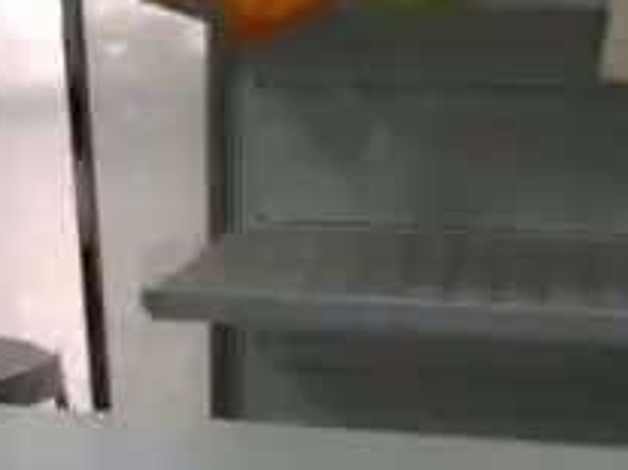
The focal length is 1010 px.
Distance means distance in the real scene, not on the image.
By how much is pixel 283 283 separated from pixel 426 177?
1.155 feet

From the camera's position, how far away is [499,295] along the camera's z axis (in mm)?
1188

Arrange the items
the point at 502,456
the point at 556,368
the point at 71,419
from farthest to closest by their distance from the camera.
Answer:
1. the point at 556,368
2. the point at 71,419
3. the point at 502,456

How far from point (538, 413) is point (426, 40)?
1.875 feet

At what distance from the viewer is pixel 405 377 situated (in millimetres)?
1532

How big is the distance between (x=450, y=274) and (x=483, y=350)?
262 millimetres

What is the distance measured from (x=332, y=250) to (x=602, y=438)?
508mm

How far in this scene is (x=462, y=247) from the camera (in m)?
1.402

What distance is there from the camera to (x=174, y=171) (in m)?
1.689

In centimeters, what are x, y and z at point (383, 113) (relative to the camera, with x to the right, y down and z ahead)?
(10.4, -17.1, 149.1)

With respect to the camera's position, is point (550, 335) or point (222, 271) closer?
point (550, 335)

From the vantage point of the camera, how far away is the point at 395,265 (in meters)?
1.318

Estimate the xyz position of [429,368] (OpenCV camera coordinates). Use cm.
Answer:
(17.8, 20.5, 152.2)

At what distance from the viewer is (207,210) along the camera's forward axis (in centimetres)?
159.4

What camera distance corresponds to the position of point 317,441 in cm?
60.5

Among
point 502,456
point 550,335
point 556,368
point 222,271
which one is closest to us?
point 502,456

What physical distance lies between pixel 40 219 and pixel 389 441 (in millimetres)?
1411

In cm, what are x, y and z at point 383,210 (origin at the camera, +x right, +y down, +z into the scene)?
(10.7, -3.3, 152.1)

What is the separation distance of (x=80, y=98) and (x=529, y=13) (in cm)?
65.0

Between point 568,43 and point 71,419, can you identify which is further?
point 568,43

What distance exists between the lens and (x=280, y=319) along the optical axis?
119.0cm

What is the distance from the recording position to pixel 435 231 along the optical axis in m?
1.506

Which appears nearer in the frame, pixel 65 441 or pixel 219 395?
pixel 65 441
